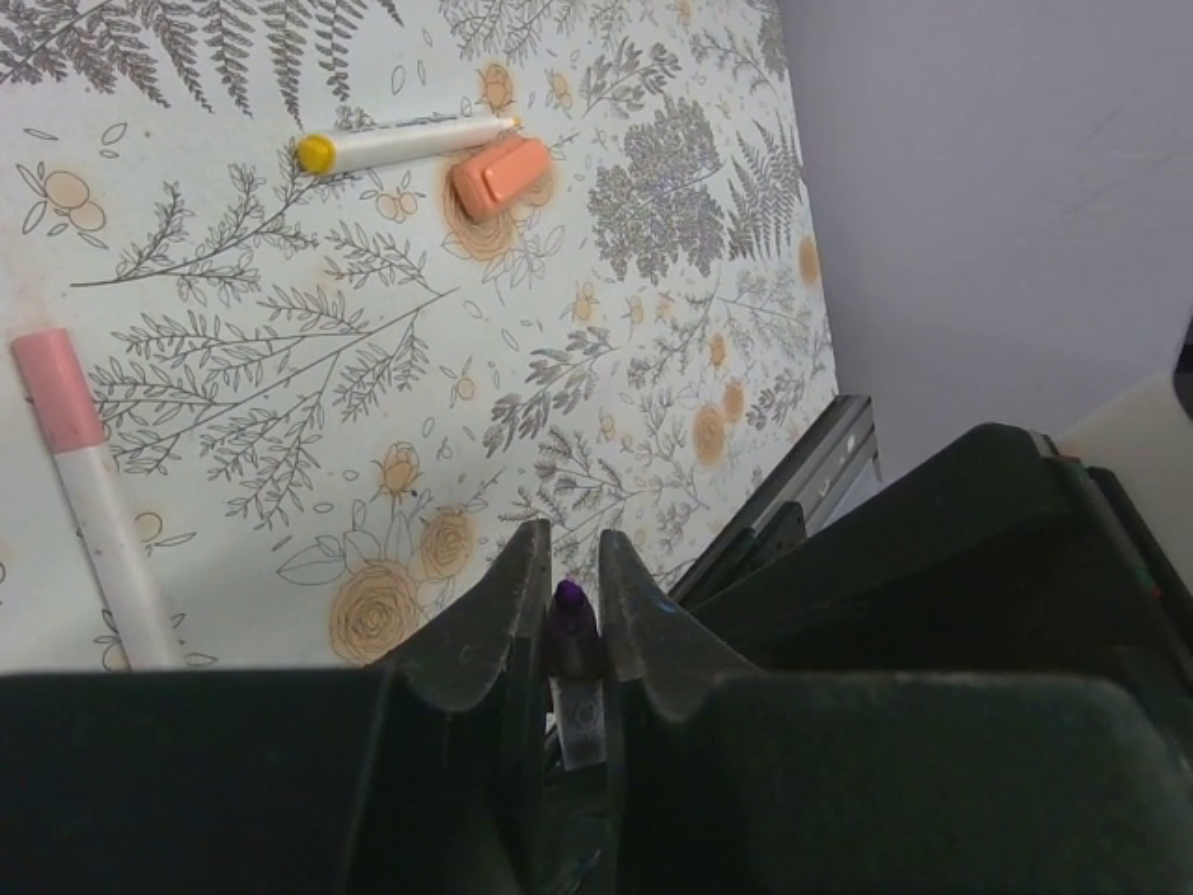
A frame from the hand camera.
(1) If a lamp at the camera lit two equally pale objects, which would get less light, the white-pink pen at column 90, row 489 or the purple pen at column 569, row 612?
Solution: The white-pink pen.
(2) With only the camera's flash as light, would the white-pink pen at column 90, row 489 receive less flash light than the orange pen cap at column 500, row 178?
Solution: No.
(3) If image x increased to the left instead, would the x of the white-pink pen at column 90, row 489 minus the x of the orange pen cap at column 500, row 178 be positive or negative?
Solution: Positive.
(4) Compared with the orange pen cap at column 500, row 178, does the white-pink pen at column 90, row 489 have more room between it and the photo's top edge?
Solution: Yes.
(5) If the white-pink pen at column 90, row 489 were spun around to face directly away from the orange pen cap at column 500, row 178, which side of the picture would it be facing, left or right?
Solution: Left.
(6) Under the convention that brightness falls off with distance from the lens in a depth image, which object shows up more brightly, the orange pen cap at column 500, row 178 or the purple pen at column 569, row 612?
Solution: The purple pen.
